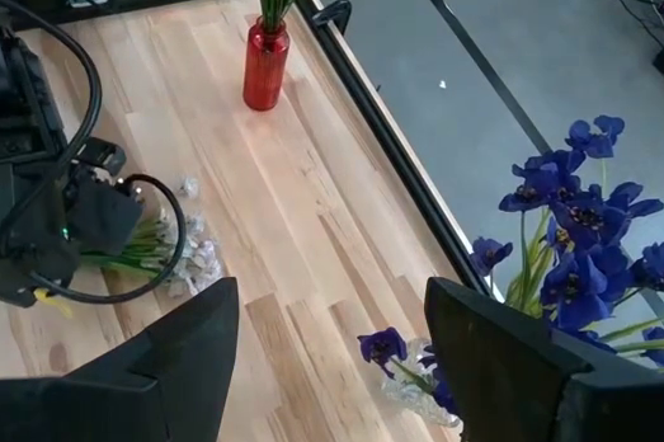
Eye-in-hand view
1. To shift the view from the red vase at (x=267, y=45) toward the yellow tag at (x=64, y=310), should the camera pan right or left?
Left.
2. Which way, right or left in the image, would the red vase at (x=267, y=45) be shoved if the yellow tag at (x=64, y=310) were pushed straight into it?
Right.
